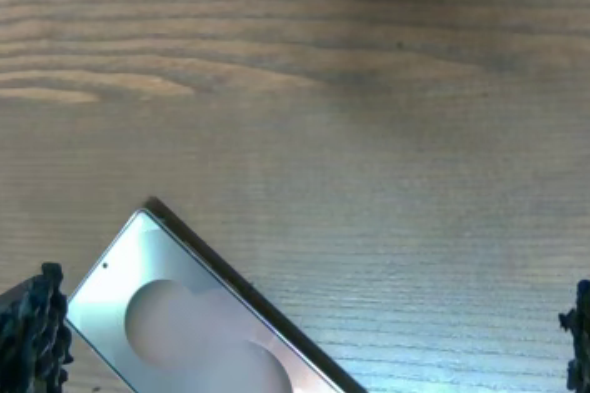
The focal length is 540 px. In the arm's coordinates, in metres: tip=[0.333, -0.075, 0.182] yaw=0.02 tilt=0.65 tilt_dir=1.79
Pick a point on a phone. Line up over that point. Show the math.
Phone: at (212, 337)
Spot straight below the gripper: (384, 251)
Error right in the picture ≈ -0.089 m
Error up in the picture ≈ -0.045 m
Picture right, in the arm's axes = (cos(yaw), sin(yaw)) = (cos(0.02), sin(0.02)) = (1.000, 0.020)
Picture up, in the arm's axes = (-sin(yaw), cos(yaw)) = (-0.020, 1.000)
Move = error right * picture right + error up * picture up = -0.089 * (1.000, 0.020) + (-0.045) * (-0.020, 1.000) = (-0.088, -0.047) m
Goal = tip + move = (0.333, -0.075) + (-0.088, -0.047) = (0.245, -0.122) m
Distance to move = sqrt((-0.088)^2 + (-0.047)^2) = 0.100 m
Already lined up (within 0.02 m)? 0.100 >= 0.02, so no
